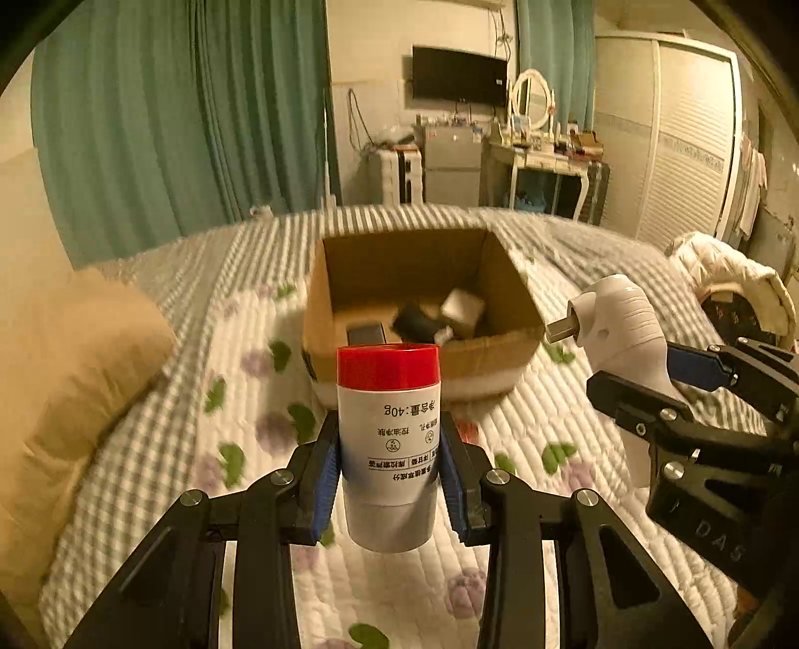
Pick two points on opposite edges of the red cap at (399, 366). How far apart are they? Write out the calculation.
Physical span ≈ 3.0 cm
Endpoints: (337, 369), (438, 365)
Span in the image = √((438 − 337)² + (369 − 365)²) = 101 px
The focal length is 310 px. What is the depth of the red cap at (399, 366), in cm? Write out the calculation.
Depth = focal length × physical span / span in the image = 310 × 3.0 / 101 = 9.2 cm
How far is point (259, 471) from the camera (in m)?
0.254
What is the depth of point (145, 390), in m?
0.245
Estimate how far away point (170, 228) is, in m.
1.176
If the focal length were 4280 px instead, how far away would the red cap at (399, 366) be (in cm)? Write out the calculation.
Depth = focal length × physical span / span in the image = 4280 × 3.0 / 101 = 127.1 cm
